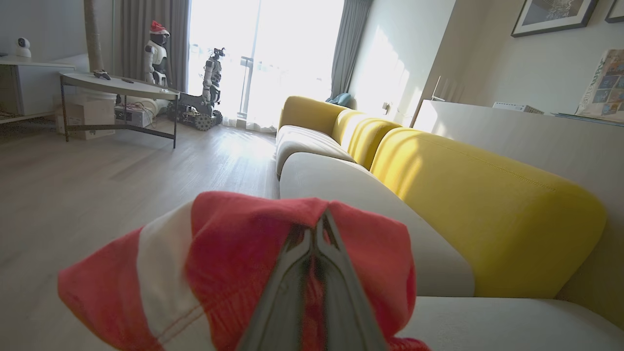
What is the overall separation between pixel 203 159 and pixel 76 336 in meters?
1.651

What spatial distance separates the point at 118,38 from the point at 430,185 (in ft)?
12.716

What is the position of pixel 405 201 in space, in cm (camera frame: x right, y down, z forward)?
(47.8, 13.4, 122.7)

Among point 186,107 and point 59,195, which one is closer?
point 59,195

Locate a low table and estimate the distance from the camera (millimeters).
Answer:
(117, 85), 1793 millimeters

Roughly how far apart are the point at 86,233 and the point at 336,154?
1461 millimetres

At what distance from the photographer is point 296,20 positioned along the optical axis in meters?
3.600

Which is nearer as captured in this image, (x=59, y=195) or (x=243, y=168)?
(x=59, y=195)

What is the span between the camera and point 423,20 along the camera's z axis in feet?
6.966

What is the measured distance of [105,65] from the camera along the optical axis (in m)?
2.730

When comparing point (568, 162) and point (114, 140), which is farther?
point (114, 140)

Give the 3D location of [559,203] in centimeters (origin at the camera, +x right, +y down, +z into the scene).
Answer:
(69.9, 7.8, 65.9)

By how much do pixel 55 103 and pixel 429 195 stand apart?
269.9cm

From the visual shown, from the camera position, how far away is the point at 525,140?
1.042 m

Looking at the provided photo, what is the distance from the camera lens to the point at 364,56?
3458 mm

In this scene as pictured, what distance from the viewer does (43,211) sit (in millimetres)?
1038

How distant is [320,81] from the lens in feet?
12.762

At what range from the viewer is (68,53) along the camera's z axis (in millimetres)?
2194
